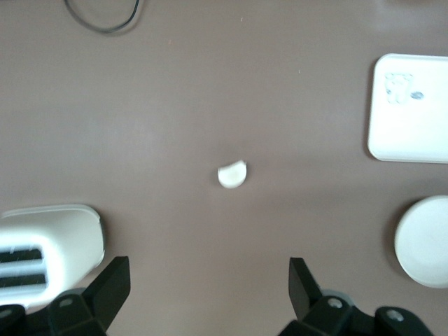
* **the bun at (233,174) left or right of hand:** right
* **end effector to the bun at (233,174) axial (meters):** 0.403
